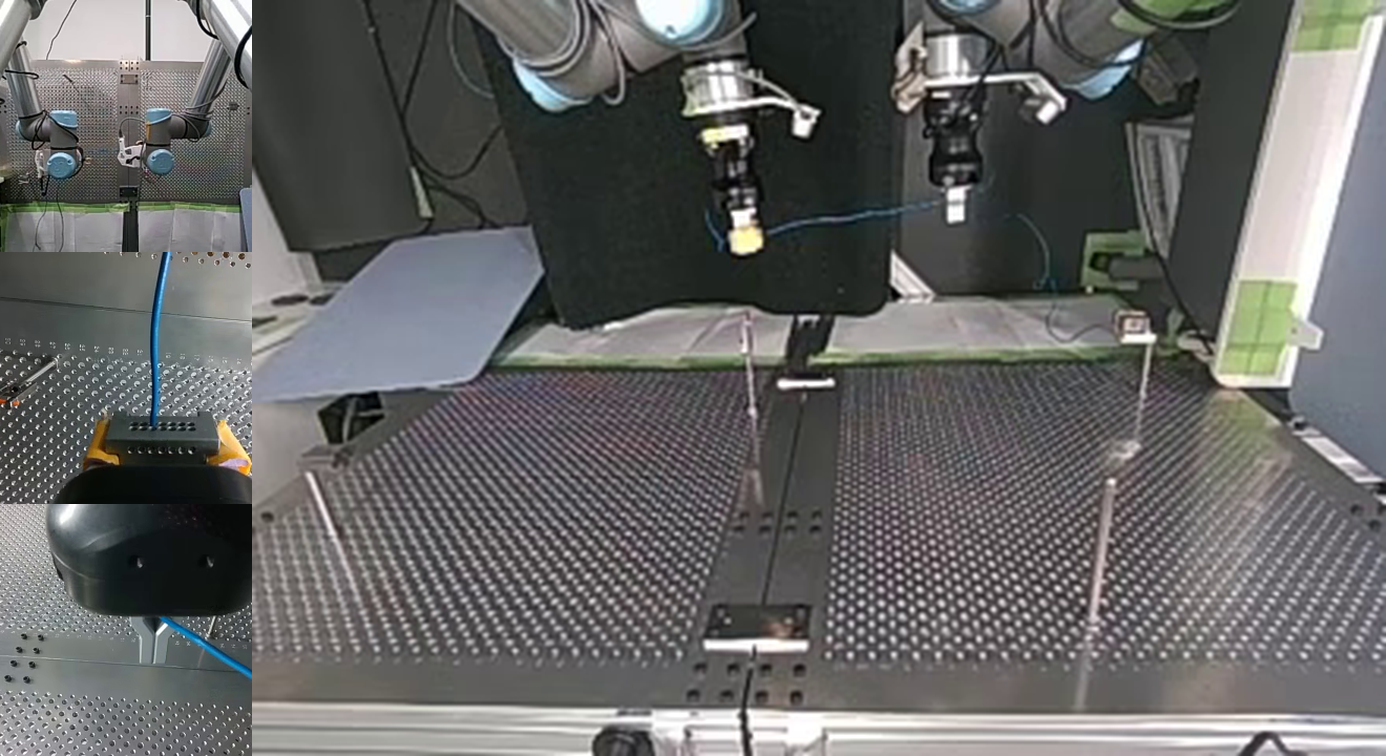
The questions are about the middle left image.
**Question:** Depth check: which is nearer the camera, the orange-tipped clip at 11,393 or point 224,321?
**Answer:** orange-tipped clip at 11,393

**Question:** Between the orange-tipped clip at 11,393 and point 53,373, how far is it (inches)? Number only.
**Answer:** 5.4

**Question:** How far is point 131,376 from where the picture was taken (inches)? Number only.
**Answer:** 17.8

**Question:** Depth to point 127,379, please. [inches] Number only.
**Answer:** 17.8

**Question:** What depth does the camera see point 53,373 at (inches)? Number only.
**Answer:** 18.1

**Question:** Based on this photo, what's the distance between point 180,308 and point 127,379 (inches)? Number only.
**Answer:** 4.8

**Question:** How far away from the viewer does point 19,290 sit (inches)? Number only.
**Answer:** 17.0

